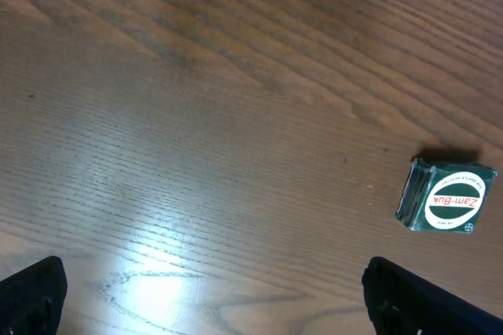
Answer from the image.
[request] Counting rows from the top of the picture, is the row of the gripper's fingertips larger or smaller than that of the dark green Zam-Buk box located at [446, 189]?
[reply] larger
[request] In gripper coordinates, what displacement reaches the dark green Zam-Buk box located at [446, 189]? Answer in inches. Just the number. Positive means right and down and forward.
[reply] [8.0, 2.3, 6.0]
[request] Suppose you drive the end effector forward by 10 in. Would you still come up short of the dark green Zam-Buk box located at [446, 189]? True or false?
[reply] false
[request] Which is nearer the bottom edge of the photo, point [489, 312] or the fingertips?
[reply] point [489, 312]
